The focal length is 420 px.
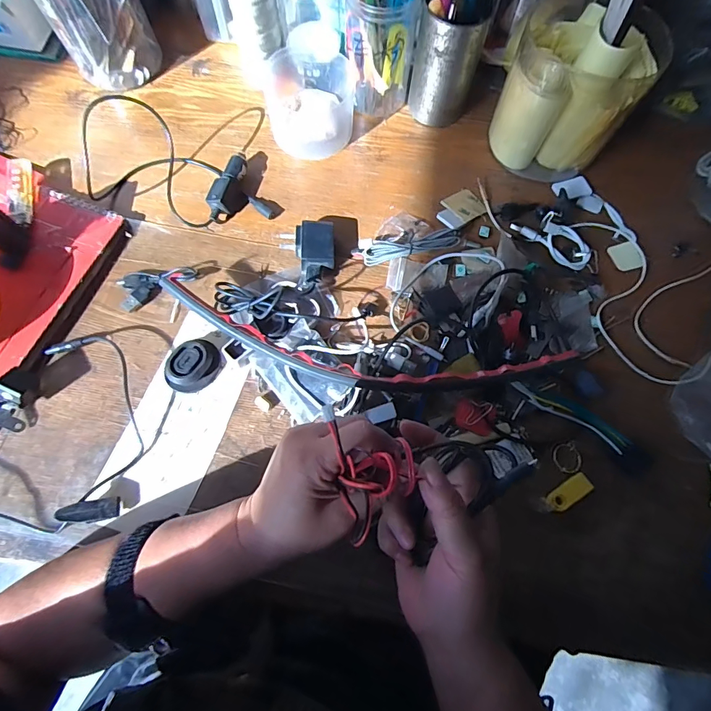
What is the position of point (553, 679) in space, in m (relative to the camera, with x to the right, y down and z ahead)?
(0.429, 0.702, 0.905)

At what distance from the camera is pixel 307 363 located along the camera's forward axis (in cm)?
35.9

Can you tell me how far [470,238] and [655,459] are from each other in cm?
26.8

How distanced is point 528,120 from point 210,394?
0.414 metres

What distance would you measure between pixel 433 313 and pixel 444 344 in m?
0.031

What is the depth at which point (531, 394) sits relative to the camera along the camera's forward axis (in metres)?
0.381

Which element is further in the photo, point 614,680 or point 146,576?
point 614,680

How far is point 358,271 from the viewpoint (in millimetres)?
427

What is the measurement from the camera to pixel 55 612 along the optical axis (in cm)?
26.2

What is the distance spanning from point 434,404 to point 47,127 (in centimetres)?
54.2

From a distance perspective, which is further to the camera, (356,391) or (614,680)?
(614,680)

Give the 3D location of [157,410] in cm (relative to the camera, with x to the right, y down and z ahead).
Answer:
(-17.5, 4.8, 36.8)

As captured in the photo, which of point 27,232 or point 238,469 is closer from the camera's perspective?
point 238,469

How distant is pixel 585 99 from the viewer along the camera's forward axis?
0.393 meters

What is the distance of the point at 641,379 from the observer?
37.9cm

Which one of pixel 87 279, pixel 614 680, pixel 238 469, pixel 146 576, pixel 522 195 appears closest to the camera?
pixel 146 576

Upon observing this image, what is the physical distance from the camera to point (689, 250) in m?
0.441

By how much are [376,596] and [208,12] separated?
64.0 cm

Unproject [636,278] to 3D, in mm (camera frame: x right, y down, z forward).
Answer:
(285, -78, 423)

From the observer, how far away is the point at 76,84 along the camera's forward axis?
0.503 meters

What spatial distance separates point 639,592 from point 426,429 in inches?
8.90

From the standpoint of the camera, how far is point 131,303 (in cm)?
40.2

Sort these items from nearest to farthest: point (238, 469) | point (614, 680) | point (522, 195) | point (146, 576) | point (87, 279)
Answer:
point (146, 576), point (238, 469), point (87, 279), point (522, 195), point (614, 680)
